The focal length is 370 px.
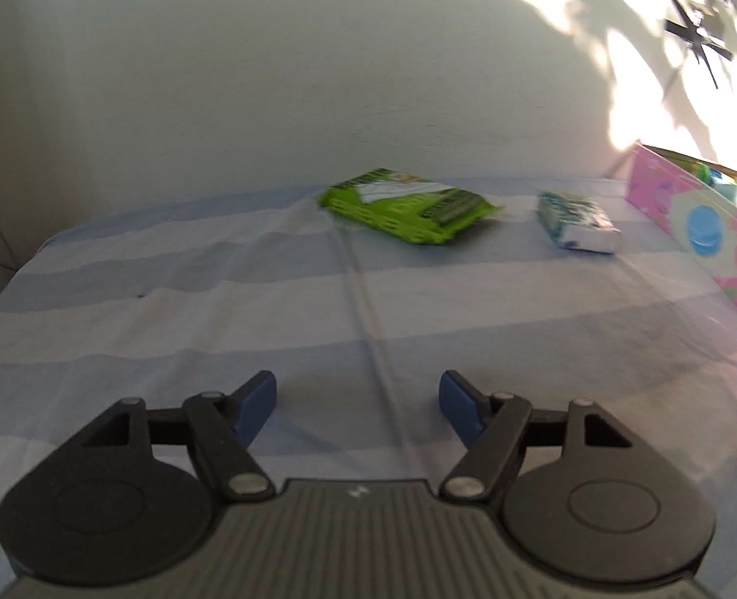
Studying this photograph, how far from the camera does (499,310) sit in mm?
203

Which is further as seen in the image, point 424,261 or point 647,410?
point 424,261

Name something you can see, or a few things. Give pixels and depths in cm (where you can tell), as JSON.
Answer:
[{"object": "pink biscuit tin", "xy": [698, 222]}, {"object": "green packet", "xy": [408, 207], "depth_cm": 25.9}]

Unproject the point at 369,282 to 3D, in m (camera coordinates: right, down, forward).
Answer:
(0.001, -0.010, 0.227)

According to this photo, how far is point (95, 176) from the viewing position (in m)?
0.314

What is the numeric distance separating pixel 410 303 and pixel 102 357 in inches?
7.45

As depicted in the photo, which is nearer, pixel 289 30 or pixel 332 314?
pixel 332 314

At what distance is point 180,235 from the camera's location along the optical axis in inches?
11.31

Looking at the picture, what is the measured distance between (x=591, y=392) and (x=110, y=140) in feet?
1.526

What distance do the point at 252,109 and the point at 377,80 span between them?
126mm

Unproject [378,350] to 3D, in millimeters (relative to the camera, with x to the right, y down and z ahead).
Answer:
(5, 26, 182)

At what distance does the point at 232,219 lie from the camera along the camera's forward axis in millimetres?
307

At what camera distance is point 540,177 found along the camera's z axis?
0.393 metres

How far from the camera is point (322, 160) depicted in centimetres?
36.0

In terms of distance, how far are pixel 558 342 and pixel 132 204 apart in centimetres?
42.7

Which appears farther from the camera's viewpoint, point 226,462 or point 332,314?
point 332,314

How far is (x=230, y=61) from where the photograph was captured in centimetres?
27.8

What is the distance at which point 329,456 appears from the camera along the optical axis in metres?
0.138
